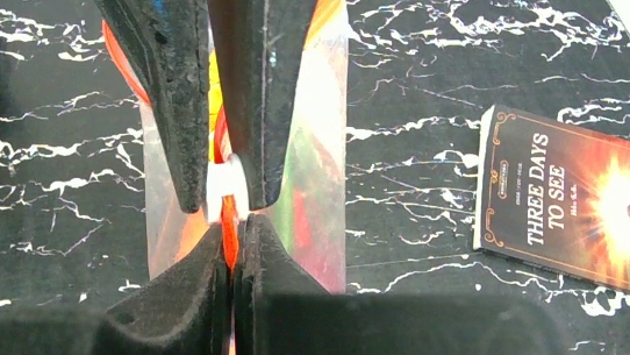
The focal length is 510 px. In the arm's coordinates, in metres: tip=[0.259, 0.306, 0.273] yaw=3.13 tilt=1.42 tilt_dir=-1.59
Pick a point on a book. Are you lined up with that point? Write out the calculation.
Book: pixel (588, 199)
Where the gripper would land, going straight down: (237, 222)
Offset right in the picture ≈ 0.333 m
Offset up in the picture ≈ 0.141 m
Picture right, in the arm's axes = (cos(yaw), sin(yaw)) = (cos(3.13), sin(3.13)) = (-1.000, 0.012)
Picture up, in the arm's axes = (-sin(yaw), cos(yaw)) = (-0.012, -1.000)
Move = offset right · picture right + offset up · picture up = 0.333 · (-1.000, 0.012) + 0.141 · (-0.012, -1.000) = (-0.335, -0.137) m
Goal = tip + move = (0.259, 0.306) + (-0.335, -0.137) = (-0.076, 0.169) m
Distance to move = √((-0.335)² + (-0.137)²) = 0.362 m
Lined up (within 0.02 m)? 0.362 ≥ 0.02, so no
